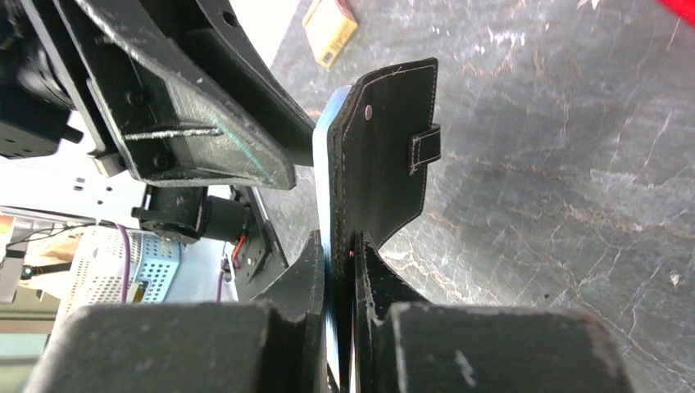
Query: How much distance separates the camera from the point at column 111, row 72, in cm?
Result: 14.4 cm
Query: How much distance separates the camera from the point at column 156, row 346, in cm?
Result: 3.2 cm
Query: How much distance separates the camera from the point at column 109, row 237, in cm?
Result: 75.0 cm
Query: How much distance separates the camera from the point at column 550, row 228, in cm?
Result: 19.4 cm
Query: How much distance separates the camera from the point at column 633, row 67, in cm?
Result: 18.1 cm
